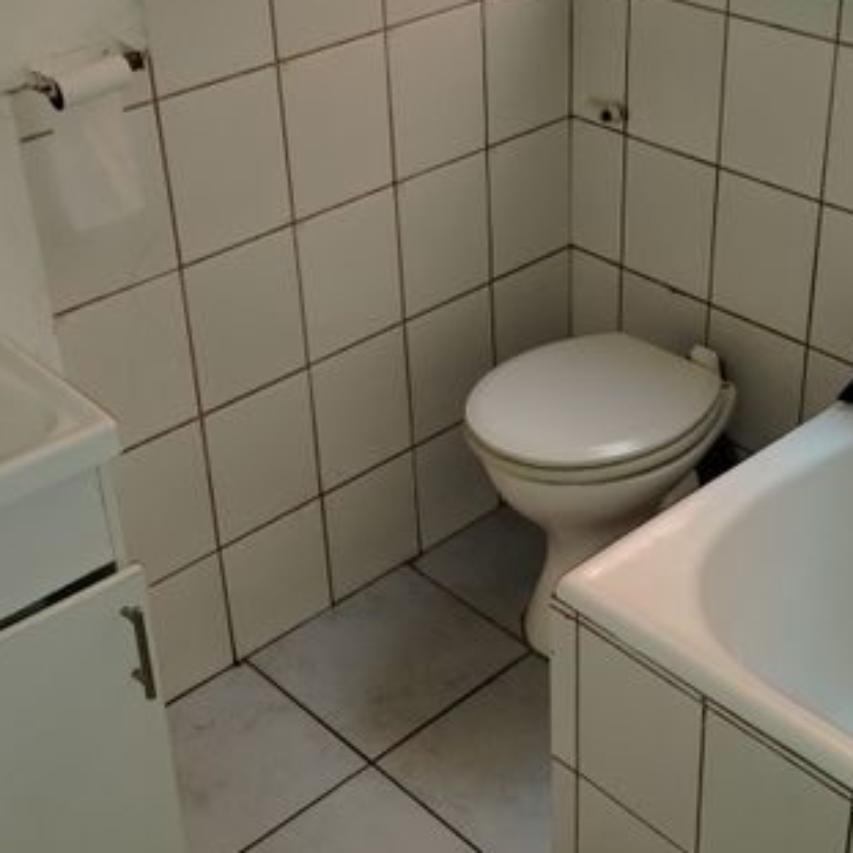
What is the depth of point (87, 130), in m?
1.90
